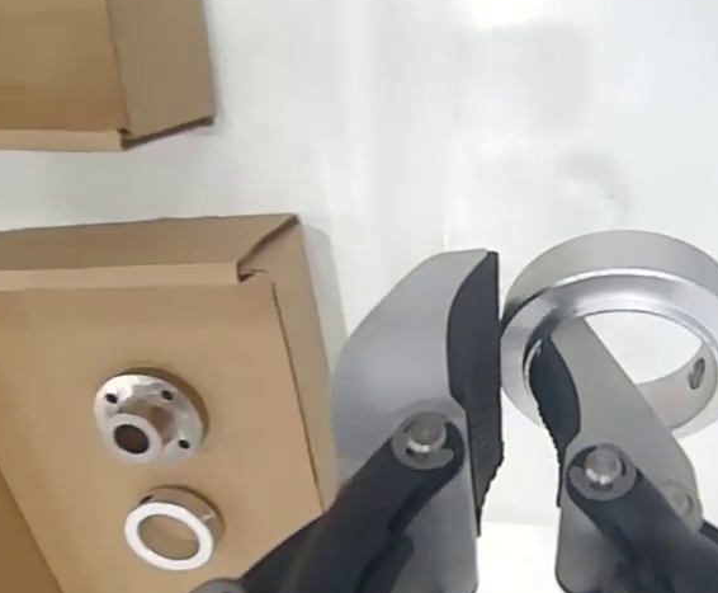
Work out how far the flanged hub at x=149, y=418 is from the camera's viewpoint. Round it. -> About 33 centimeters.
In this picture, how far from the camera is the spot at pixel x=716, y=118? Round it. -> About 23 centimeters from the camera.
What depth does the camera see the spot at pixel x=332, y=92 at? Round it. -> 26 centimeters.
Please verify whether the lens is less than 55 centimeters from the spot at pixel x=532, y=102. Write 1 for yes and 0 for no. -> 1
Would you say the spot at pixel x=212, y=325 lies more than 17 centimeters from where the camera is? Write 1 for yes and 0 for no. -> 1
